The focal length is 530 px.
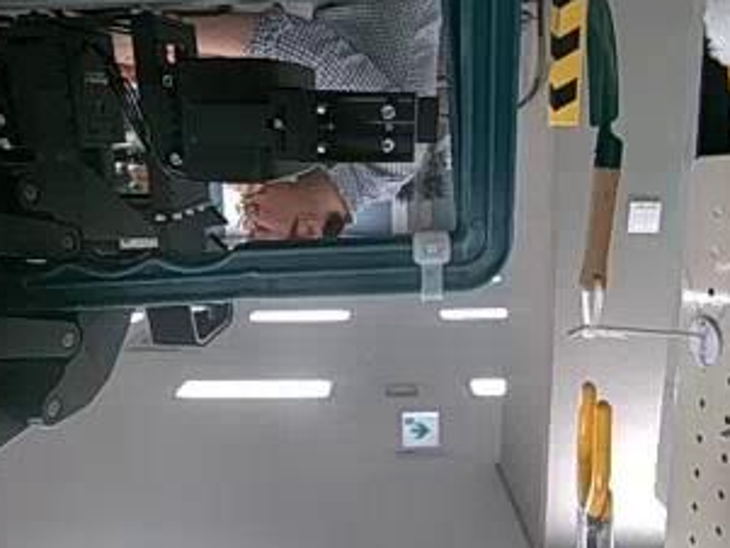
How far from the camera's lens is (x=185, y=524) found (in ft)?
9.44

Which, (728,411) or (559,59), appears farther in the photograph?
(559,59)

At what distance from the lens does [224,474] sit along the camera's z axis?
3.04m

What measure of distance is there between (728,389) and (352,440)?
292.2 centimetres

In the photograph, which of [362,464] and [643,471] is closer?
[643,471]

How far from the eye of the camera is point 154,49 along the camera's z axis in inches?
9.78

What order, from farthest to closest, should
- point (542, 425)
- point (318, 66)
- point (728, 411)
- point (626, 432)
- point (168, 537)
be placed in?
point (168, 537) > point (542, 425) > point (626, 432) > point (318, 66) > point (728, 411)

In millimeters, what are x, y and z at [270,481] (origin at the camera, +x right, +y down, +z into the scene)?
(-540, 1187, 3000)

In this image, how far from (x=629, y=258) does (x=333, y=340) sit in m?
2.06

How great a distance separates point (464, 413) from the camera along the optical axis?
3.20 m

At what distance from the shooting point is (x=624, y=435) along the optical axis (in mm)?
2037

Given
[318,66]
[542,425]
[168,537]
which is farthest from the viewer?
[168,537]

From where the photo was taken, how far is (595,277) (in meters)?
0.38

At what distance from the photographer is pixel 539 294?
7.425 ft

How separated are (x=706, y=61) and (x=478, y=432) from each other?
2.98 meters

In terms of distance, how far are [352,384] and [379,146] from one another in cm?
323.0

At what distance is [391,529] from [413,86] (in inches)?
97.74

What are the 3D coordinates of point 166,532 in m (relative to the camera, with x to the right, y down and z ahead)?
(-1.085, 1.413, 2.859)

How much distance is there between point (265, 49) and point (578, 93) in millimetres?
1460

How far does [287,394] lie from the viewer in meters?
3.30

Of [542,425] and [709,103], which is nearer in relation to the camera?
[709,103]

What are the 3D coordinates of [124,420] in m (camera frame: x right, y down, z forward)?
(-1.482, 0.908, 3.245)

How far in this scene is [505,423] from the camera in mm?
2890
